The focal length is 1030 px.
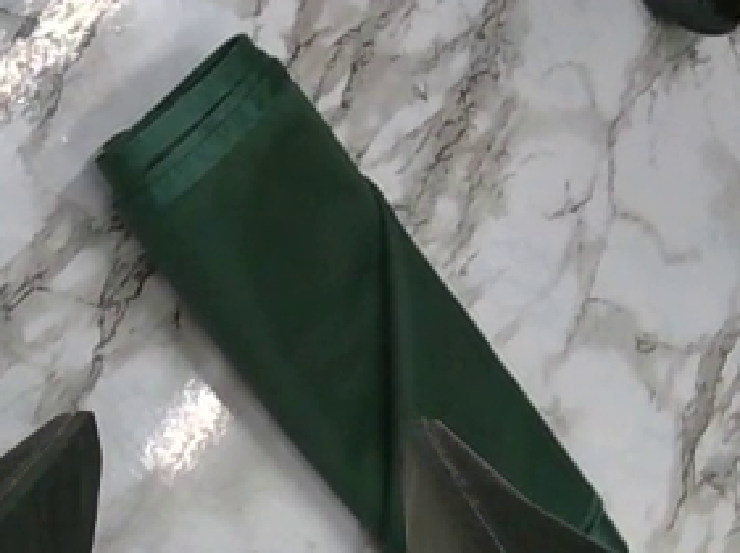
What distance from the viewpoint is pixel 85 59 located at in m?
0.328

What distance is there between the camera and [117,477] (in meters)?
0.321

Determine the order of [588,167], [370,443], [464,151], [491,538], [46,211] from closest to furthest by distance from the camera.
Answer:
1. [491,538]
2. [46,211]
3. [370,443]
4. [464,151]
5. [588,167]

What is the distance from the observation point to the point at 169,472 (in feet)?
1.086

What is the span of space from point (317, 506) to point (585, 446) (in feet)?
0.422

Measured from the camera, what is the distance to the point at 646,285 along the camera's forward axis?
0.458 metres

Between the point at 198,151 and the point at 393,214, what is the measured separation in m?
0.084

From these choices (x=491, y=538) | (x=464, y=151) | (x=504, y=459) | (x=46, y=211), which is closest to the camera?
(x=491, y=538)

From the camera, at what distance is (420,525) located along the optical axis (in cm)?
13.1

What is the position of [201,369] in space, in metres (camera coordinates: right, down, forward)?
(-0.056, 0.031, 0.340)

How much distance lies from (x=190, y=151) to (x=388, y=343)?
9.9 cm

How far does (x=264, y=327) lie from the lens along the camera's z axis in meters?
0.327

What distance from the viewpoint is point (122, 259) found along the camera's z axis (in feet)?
1.079

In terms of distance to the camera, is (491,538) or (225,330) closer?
(491,538)

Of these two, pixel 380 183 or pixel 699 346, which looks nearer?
pixel 380 183

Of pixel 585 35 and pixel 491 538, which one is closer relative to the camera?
pixel 491 538

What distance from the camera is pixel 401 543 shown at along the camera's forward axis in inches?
13.98

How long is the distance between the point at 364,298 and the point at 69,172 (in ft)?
0.348

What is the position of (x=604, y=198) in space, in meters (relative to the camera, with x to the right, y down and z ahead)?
(0.099, -0.033, 0.448)

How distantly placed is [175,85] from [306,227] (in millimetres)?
66

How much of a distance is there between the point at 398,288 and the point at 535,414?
0.080 metres

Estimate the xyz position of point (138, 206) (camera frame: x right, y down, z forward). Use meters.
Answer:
(-0.069, -0.021, 0.305)

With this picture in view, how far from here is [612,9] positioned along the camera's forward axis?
462 millimetres
